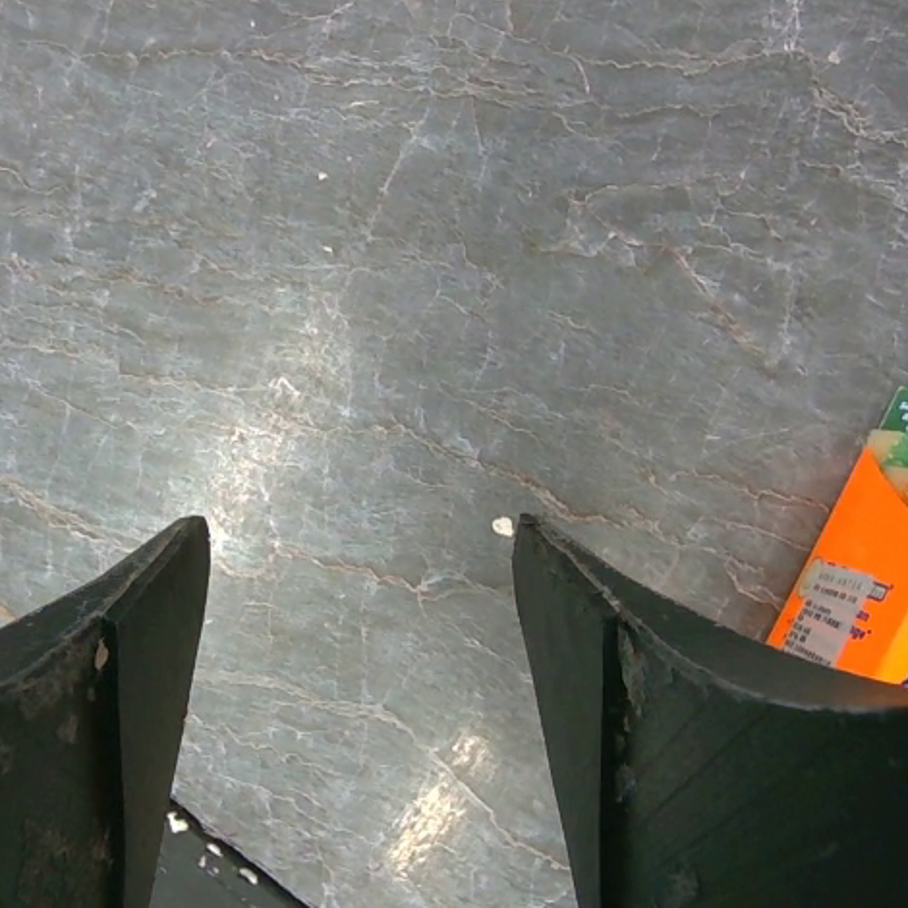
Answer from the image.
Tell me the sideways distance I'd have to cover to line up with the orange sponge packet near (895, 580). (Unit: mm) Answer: 126 millimeters right
